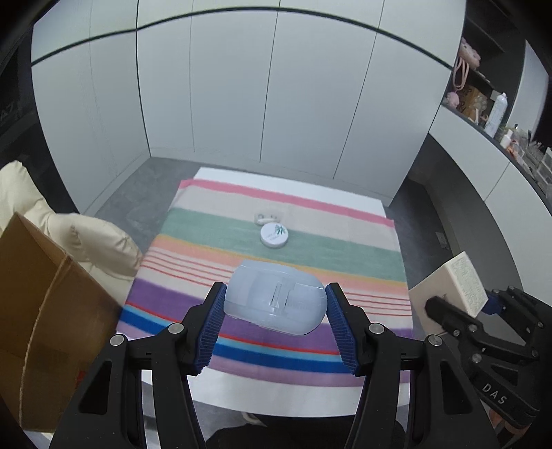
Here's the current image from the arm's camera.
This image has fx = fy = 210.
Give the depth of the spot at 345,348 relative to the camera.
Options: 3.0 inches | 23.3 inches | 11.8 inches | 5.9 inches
3.0 inches
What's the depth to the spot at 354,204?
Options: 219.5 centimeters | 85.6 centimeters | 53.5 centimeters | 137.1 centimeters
53.5 centimeters
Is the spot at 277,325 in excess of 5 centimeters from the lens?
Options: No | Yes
Yes
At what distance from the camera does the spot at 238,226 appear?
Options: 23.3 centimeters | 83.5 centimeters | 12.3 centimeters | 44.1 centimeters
44.1 centimeters
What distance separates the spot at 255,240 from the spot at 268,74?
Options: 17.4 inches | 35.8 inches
35.8 inches
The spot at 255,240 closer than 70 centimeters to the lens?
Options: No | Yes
Yes
